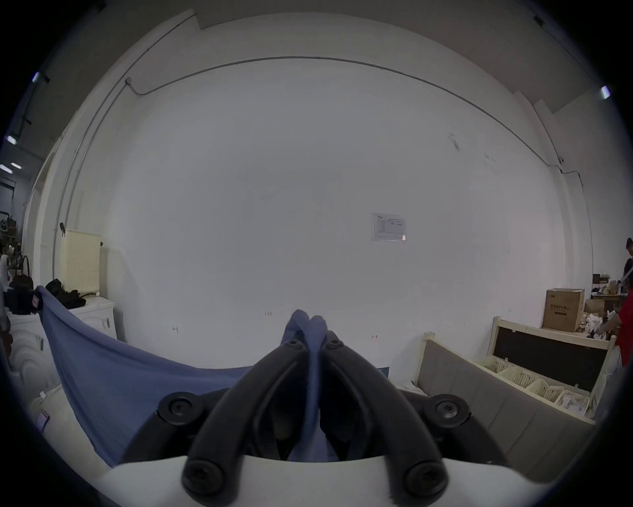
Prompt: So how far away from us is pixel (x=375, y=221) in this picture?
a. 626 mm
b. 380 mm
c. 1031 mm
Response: c

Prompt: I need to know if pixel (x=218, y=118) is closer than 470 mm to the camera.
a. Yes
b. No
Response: b

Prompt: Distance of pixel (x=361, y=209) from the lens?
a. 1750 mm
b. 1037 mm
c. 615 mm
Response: b

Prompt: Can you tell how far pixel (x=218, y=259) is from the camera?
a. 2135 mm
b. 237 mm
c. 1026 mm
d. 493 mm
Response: c

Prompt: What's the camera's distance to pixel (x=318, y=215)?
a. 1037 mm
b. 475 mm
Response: a

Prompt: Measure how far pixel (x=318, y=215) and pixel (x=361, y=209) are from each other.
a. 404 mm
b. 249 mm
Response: b

